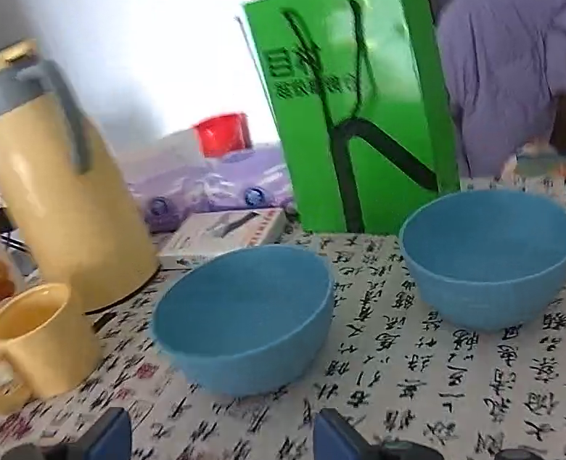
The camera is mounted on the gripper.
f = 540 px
Please compute the straight-line distance between the yellow mug located at column 38, row 346 and the green paper bag located at column 357, row 110. (Unit: centimeters) Return JSON. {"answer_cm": 38.4}
Please compute the straight-line distance between the spot at column 495, row 326 and the spot at column 64, row 83. (Unit: centimeters) Return JSON. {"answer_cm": 44.7}
Please compute the straight-line distance between the spot at column 562, row 209 and the spot at column 483, row 107. (Unit: centimeters) Return JSON. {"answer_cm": 72.9}
Please compute the straight-line distance between the spot at column 383, row 137 and the spot at column 67, row 395. (Unit: centimeters) Return JSON. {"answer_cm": 40.4}
Less than 28 centimeters between the lens and the green paper bag located at column 357, row 110? Return JSON. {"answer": false}
Would you say the spot at column 255, row 194 sits under 200 centimeters away from the camera? Return JSON. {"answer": true}
What's the depth to the yellow mug located at column 38, row 346, in centimeters? Return JSON. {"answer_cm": 45.1}
